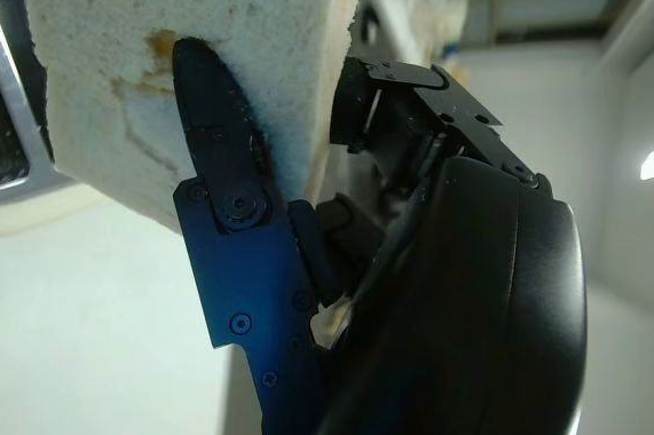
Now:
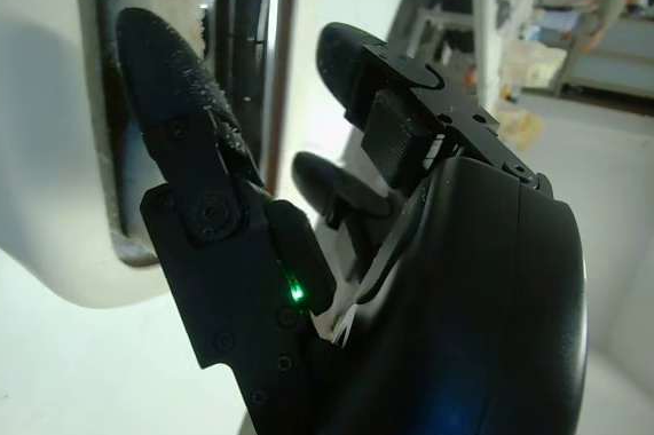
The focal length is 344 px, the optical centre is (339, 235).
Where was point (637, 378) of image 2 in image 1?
[631, 291]
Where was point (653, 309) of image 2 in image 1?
[630, 223]
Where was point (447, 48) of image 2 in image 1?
[372, 25]
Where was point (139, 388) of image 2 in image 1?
[100, 374]
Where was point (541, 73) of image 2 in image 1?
[451, 25]
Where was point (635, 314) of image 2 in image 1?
[615, 232]
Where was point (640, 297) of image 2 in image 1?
[616, 215]
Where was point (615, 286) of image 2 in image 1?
[591, 211]
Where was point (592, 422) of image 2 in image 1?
[598, 343]
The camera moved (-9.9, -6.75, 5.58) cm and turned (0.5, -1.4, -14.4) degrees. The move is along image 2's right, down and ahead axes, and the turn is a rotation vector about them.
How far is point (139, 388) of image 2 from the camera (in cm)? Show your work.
In image 1: (100, 374)
Lens distortion: small
With the camera's turn undone = (100, 374) rotated by (-0.5, 1.4, 14.4) degrees = (85, 313)
Shift in y = 313 - 388 = -75 px
Pixels from centre = 313 - 235 = 78 px
Depth = (focal length * move down - pixels from centre * move ahead) / shift = (344 * (-6.75) - 78 * 5.58) / (-75) = (-2322 - 435.24) / (-75) = -2757.24 / (-75) = 36.8 cm
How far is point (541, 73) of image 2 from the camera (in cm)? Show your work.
In image 1: (451, 25)
Lens distortion: small
With the camera's turn undone = (451, 25) rotated by (-0.5, 1.4, 14.4) degrees = (509, 63)
Shift in x = 509 - 541 = -32 px
Pixels from centre = 509 - 339 = 170 px
Depth = (focal length * move right - pixels from centre * move ahead) / shift = (344 * (-9.9) - 170 * 5.58) / (-32) = (-3405.6 - 948.6) / (-32) = -4354.2 / (-32) = 136.1 cm
